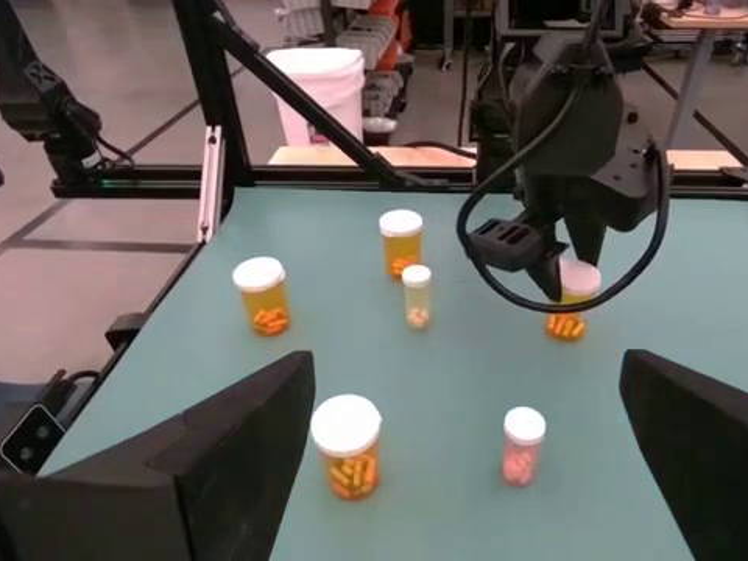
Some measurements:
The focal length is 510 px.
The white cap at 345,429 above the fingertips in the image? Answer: No.
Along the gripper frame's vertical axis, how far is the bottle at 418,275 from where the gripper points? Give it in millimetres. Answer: 101 millimetres down.
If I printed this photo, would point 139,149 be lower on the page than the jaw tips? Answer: No.
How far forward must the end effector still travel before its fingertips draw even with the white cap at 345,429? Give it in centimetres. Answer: 17.5 centimetres.
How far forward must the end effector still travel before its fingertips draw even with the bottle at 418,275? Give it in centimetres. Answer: 34.3 centimetres.
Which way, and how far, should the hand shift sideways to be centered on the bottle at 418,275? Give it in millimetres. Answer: 12 millimetres left.
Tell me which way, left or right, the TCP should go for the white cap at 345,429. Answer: Left.
